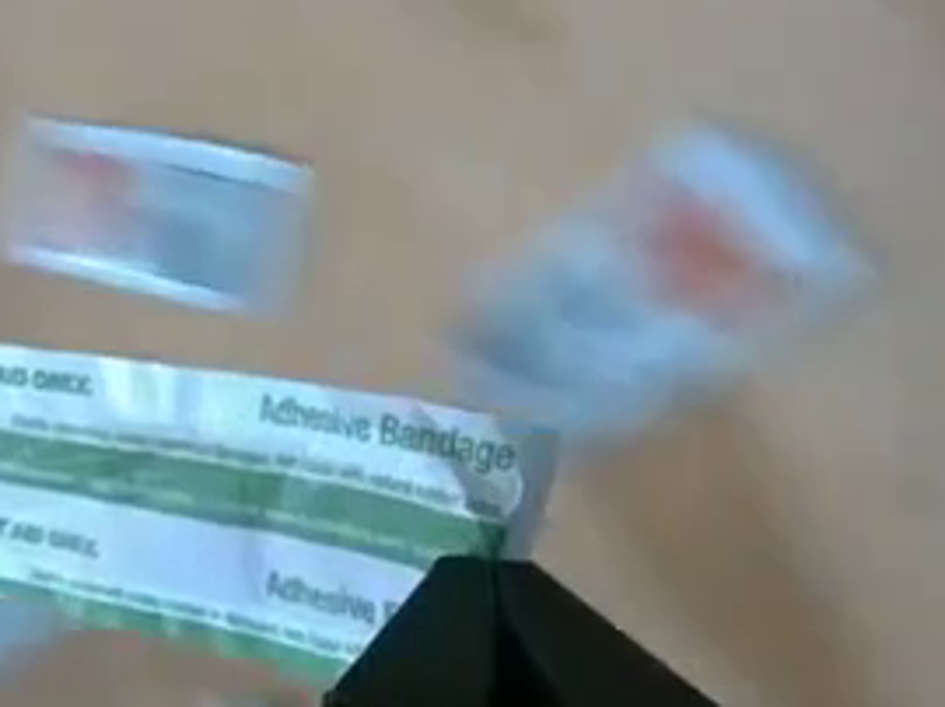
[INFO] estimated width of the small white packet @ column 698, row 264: 0.037 m
